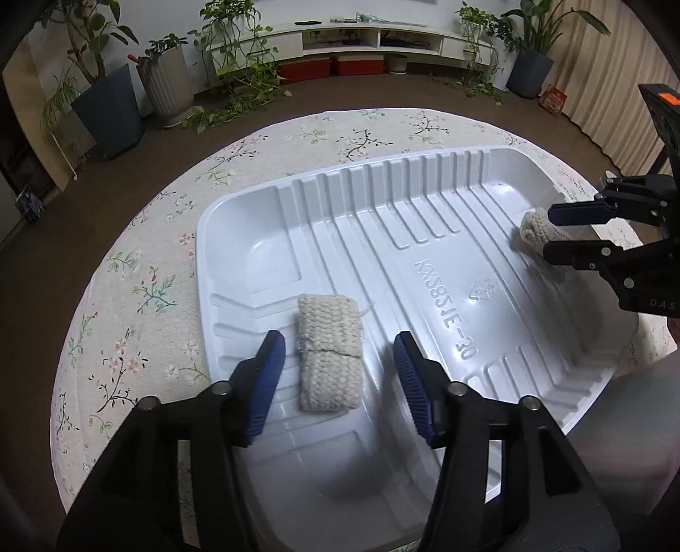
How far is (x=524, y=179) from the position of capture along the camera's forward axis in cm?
18.1

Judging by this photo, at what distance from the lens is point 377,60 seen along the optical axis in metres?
1.340

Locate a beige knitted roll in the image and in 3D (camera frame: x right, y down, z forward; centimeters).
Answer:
(329, 364), at (-0.4, 4.2, 11.2)

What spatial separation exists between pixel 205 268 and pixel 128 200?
121.8 cm

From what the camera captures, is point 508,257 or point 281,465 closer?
point 281,465

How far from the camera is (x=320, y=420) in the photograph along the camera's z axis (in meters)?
0.116

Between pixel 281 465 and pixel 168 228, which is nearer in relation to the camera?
pixel 281 465

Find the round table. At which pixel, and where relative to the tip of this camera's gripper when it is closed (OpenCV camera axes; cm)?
[140, 263], offset (-15.4, -4.1, 3.2)

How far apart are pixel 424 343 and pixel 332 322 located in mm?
55

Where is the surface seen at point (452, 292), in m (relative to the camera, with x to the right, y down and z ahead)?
(0.071, 0.013, 0.152)

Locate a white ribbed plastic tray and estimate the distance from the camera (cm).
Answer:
[425, 237], 17.3 cm

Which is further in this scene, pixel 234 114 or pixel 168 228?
pixel 234 114

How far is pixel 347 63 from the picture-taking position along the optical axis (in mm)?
1325

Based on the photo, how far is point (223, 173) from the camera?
0.209 metres

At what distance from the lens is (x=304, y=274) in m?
0.158

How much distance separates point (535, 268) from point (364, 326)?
0.140 meters

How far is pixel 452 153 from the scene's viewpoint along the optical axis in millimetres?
174

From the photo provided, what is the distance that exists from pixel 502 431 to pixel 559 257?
127 mm

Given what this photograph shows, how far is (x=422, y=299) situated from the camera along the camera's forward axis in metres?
0.150

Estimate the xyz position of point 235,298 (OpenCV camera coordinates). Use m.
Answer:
(-0.059, 0.015, 0.143)
